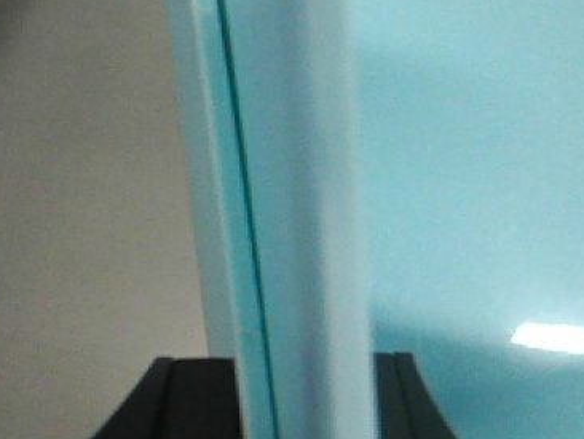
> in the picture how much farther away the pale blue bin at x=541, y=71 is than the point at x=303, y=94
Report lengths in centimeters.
About 12.3 cm.
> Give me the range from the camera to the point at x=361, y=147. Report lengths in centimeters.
About 19.7 cm.
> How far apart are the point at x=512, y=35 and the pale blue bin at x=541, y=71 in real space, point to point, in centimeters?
About 1.2 cm.
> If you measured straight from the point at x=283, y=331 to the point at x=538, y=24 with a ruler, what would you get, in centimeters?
About 13.8 cm.
